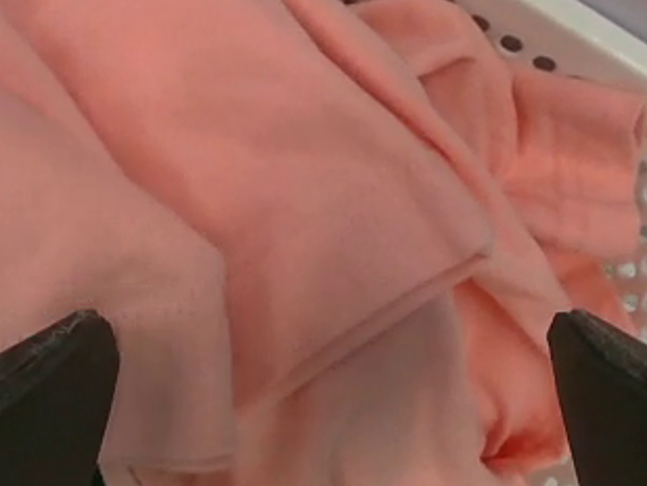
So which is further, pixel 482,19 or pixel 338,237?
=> Pixel 482,19
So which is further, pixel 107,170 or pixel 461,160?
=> Pixel 461,160
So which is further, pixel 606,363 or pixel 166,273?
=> Pixel 166,273
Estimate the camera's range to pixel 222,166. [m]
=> Around 0.173 m
